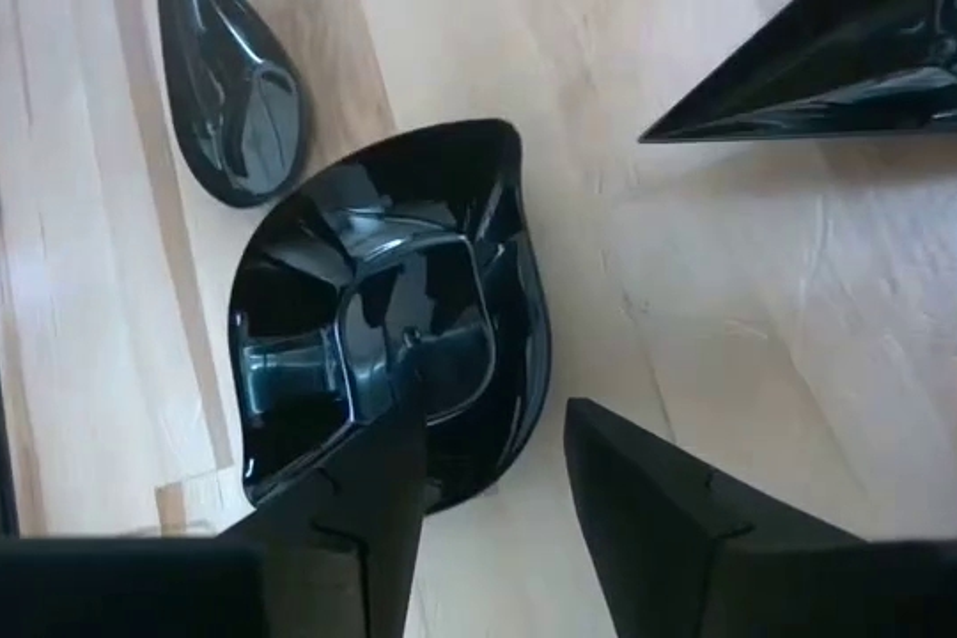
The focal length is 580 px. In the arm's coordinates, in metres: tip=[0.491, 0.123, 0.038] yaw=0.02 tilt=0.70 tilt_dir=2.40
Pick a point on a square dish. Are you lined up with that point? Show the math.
Square dish: at (390, 319)
Where the gripper would land if lowered vertically: (498, 421)
Gap right in the picture ≈ -0.021 m
Gap up in the picture ≈ 0.019 m
Picture right, in the arm's axes = (cos(yaw), sin(yaw)) = (cos(0.02), sin(0.02)) = (1.000, 0.020)
Picture up, in the arm's axes = (-sin(yaw), cos(yaw)) = (-0.020, 1.000)
Move = gap right × picture right + gap up × picture up = -0.021 × (1.000, 0.020) + 0.019 × (-0.020, 1.000) = (-0.021, 0.019) m
Target = tip + move = (0.491, 0.123) + (-0.021, 0.019) = (0.470, 0.142) m
Length of the move = √((-0.021)² + 0.019²) = 0.028 m
Lined up (within 0.02 m)? 0.028 ≥ 0.02, so no
